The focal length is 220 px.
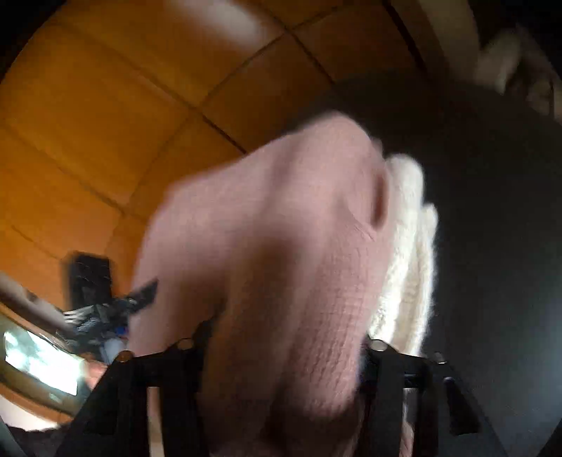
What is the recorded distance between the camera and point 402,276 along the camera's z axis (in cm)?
14.8

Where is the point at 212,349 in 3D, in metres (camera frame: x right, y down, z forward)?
(-0.029, 0.045, 0.080)

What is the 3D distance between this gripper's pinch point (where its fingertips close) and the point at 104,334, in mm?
174

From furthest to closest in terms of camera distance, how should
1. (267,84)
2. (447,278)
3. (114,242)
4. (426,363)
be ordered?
(114,242) → (267,84) → (447,278) → (426,363)

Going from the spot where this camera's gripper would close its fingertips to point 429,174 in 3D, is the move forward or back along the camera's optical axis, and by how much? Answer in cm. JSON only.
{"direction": "forward", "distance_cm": 6.7}

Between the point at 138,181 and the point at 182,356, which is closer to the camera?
the point at 182,356

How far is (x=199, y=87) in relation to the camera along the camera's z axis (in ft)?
1.394

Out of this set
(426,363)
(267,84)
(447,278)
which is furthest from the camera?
(267,84)

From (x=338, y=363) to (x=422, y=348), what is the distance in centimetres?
11.1

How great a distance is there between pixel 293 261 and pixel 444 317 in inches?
5.46

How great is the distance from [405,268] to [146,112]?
64.4 centimetres

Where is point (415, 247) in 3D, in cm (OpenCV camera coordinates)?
(11.2, 0.4, 15.5)

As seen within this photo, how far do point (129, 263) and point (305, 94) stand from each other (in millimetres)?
832

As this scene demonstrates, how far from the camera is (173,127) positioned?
46.9 centimetres

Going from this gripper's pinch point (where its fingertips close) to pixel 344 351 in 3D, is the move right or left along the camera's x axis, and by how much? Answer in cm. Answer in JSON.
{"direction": "right", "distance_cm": 2.4}

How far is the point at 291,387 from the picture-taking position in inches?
2.76

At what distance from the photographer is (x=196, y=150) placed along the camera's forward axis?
52.9 cm

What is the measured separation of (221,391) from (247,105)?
1.982ft

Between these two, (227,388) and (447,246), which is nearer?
(227,388)

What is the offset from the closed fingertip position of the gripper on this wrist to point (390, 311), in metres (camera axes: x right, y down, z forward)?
(0.080, 0.014, 0.011)

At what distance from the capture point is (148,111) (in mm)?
416

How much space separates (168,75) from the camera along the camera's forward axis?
0.372 metres

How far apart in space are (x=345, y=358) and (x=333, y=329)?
0.013 meters

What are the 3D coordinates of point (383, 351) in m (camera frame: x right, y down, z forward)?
(0.042, 0.044, 0.073)

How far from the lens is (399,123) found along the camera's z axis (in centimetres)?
27.0

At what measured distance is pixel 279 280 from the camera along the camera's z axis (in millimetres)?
88
